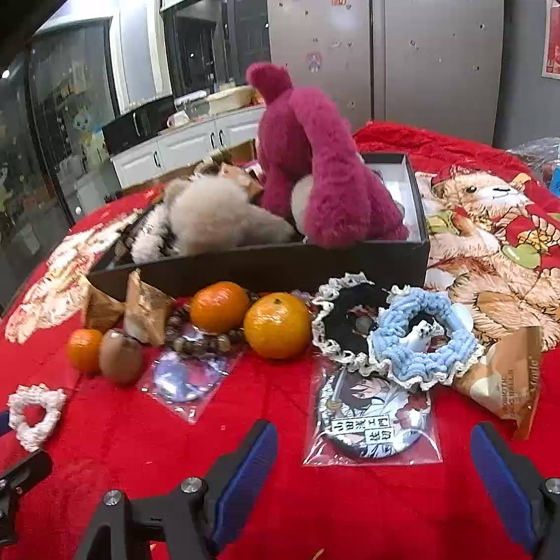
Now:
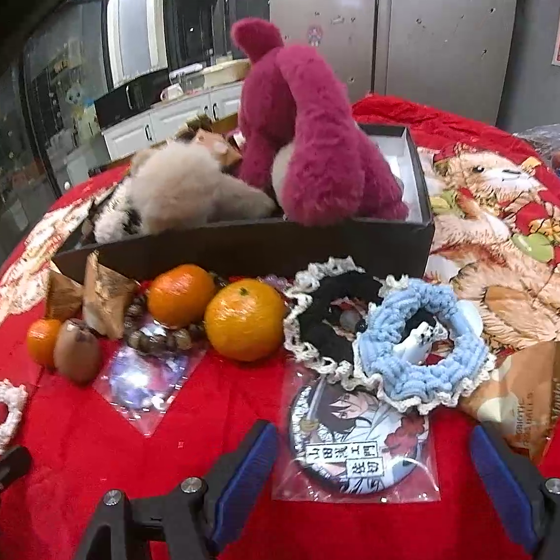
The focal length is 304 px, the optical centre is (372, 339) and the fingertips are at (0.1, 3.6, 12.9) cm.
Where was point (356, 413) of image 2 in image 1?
[371, 394]
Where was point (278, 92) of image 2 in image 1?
[292, 133]
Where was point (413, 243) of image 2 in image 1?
[413, 259]
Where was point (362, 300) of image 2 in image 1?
[373, 308]
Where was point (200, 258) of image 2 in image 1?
[232, 276]
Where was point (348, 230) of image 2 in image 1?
[358, 250]
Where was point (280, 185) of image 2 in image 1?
[301, 215]
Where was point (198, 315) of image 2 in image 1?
[236, 323]
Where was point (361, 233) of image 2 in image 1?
[370, 252]
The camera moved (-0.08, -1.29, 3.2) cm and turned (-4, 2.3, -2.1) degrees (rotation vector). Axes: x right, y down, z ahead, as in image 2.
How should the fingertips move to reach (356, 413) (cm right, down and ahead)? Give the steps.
Match in image 1: (371, 394)
Lens distortion: small
With the camera's turn undone = (371, 394) rotated by (4, -2.3, 2.1) degrees = (357, 372)
Shift in y = 372 - 413 = -41 px
Pixels from centre = 372 - 339 = 33 px
Depth = (focal length * move down - pixels from centre * move ahead) / shift = (304 * (-1.29) - 33 * 3.2) / (-41) = (-392.16 - 105.6) / (-41) = -497.76 / (-41) = 12.1 cm
Right of the camera = (x - centre x) * depth / focal length = (356 - 372) * 12.1 / 304 = -0.6 cm
Down from the camera = (y - centre y) * depth / focal length = (413 - 339) * 12.1 / 304 = 2.9 cm
Offset = (right, down, depth) - fingertips = (-0.6, 2.9, 12.1) - (0.1, 3.6, 12.9) = (-0.7, -0.7, -0.8) cm
Between the fingers? yes
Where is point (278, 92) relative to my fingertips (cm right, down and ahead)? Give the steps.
Match in image 1: (292, 133)
Lens distortion: too large to triangulate
Depth ≈ 14.0 cm
Right of the camera ≈ -6.1 cm
Down from the camera ≈ -15.9 cm
Offset = (right, down, depth) - fingertips = (-6.1, -15.9, 14.0) - (0.1, 3.6, 12.9) = (-6.2, -19.5, 1.1) cm
Between the fingers? no
